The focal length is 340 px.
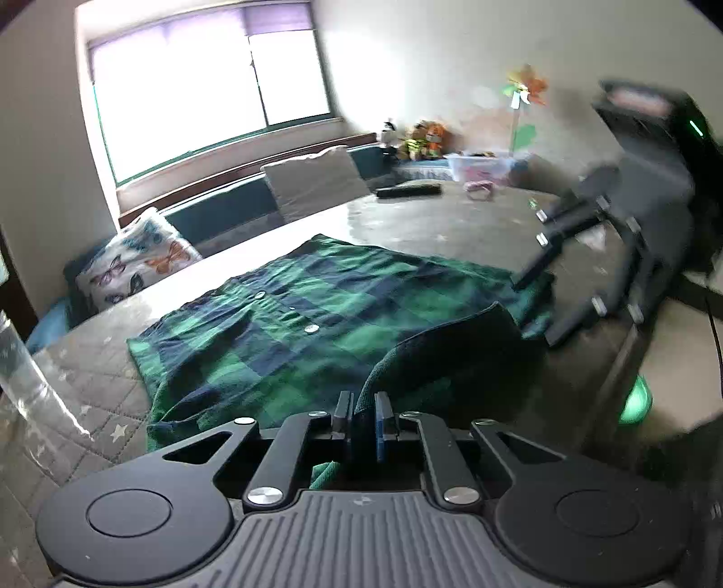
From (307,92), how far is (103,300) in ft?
8.19

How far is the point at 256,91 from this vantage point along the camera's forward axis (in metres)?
2.32

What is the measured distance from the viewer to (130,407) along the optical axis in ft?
0.92

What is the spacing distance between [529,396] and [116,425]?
373 mm

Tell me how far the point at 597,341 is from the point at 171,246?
1.79 m

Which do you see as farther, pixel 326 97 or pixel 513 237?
pixel 326 97

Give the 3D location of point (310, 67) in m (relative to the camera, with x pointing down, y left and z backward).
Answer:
(-2.334, 0.506, -2.481)

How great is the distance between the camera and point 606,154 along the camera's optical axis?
1.15 meters

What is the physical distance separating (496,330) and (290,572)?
19.3 centimetres

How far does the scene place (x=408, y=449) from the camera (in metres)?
0.10

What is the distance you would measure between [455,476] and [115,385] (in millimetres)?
412

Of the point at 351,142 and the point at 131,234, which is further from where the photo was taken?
the point at 351,142

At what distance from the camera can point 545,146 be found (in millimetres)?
1413

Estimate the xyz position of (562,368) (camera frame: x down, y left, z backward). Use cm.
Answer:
(3.9, -15.4, -22.9)

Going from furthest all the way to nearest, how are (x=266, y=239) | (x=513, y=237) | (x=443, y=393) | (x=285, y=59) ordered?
(x=285, y=59), (x=266, y=239), (x=513, y=237), (x=443, y=393)

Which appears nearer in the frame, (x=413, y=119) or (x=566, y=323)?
(x=566, y=323)

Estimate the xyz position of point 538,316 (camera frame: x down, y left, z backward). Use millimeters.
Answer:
(-2, -155, -273)

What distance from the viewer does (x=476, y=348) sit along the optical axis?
8.03 inches

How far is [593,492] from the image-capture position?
53 mm

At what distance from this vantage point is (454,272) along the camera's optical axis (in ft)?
1.13

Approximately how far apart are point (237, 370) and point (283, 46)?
3.23m

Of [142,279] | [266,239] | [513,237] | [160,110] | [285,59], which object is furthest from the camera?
[285,59]

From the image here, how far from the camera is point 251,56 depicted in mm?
2146
